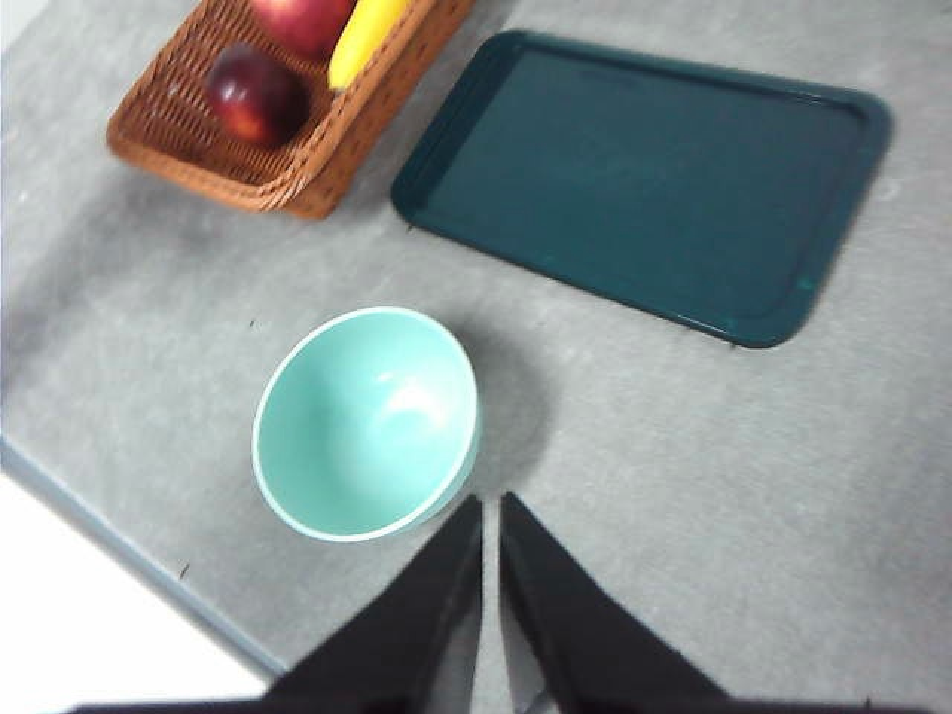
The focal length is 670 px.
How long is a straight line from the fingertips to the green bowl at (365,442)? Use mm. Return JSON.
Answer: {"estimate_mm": 261}
